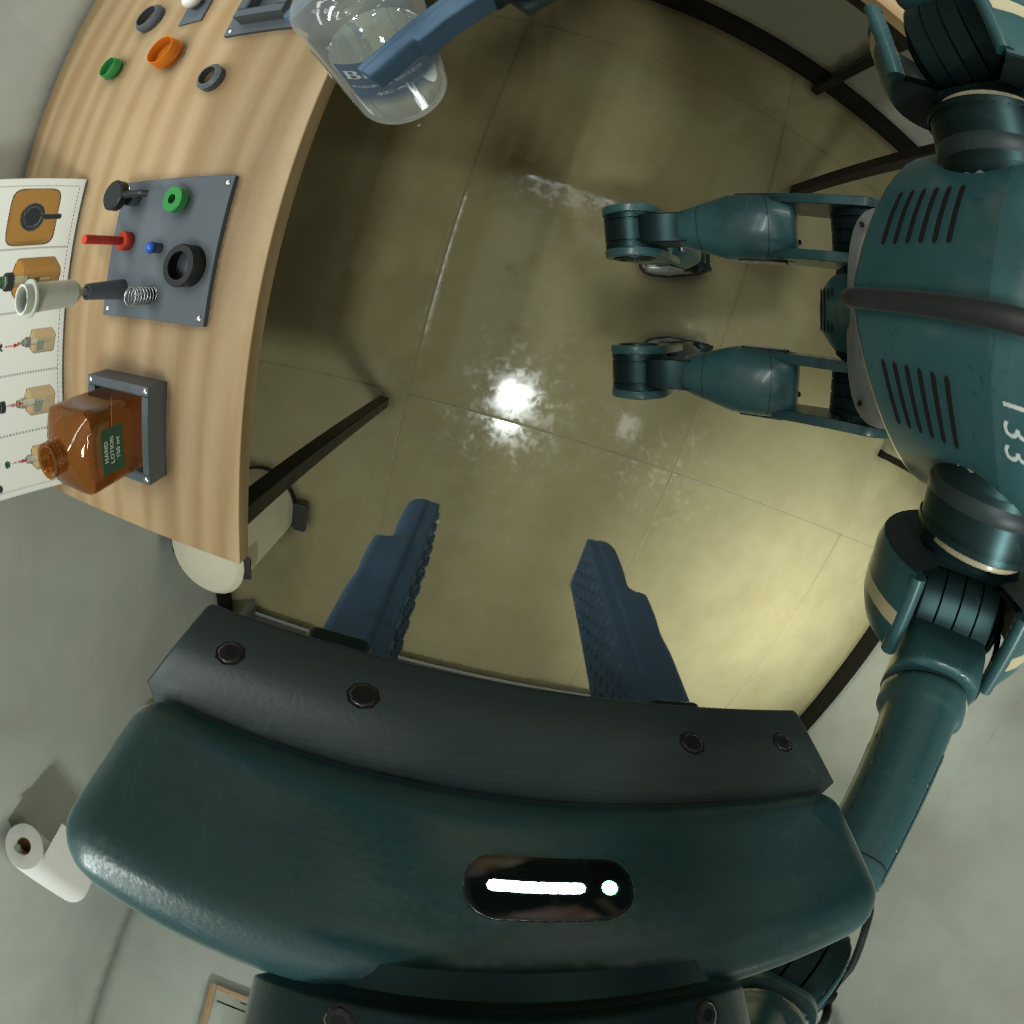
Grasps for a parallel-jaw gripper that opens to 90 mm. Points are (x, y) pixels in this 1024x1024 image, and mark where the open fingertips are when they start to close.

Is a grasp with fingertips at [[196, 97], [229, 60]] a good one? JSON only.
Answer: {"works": true}

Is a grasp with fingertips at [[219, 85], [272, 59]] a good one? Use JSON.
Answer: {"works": false, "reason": "finger_hits_object"}

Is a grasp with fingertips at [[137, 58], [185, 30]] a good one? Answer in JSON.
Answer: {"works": false, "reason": "misses"}

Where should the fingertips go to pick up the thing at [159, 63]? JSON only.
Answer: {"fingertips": [[151, 76], [190, 44]]}

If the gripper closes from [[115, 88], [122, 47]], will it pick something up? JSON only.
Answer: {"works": true}

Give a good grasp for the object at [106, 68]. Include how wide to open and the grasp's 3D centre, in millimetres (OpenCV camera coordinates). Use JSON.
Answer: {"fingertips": [[104, 86], [126, 53]], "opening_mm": 52, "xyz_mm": [-502, -559, 175]}

